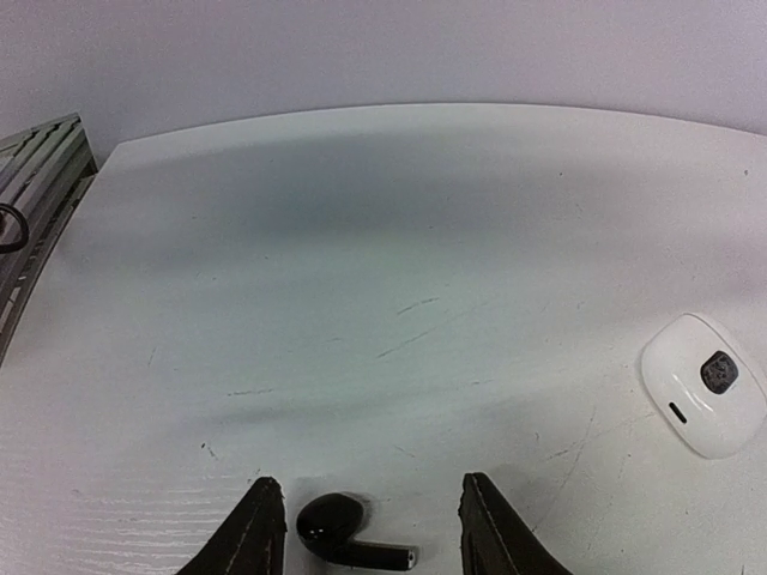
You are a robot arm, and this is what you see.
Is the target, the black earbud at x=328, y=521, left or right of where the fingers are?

Confirmed: left.

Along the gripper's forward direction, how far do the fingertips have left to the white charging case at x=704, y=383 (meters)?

That'd be 0.014m.

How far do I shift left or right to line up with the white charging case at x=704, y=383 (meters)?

Close to 0.106m to the right.

